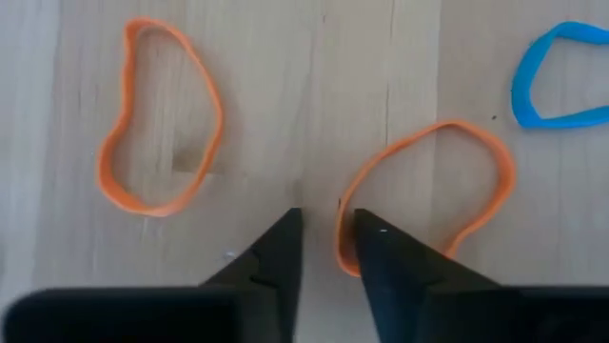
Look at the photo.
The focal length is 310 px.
Q: What is the distance between the camera and point <383, 63> (millimetres)? A rough figure will do.
A: 105
Q: Find the depth of point <483, 50>. Use millimetres. A rough figure will do.
A: 106
Q: Is point <87, 125> less than 200 millimeters away from where the picture was taken?
A: Yes
Q: In this picture, how far from the camera is point <194, 216> (millimetres)? A rough figure will do.
A: 100
Q: What's the 3D distance point <87, 125> to point <194, 216> (millimetres)? A rough figure will do.
A: 47
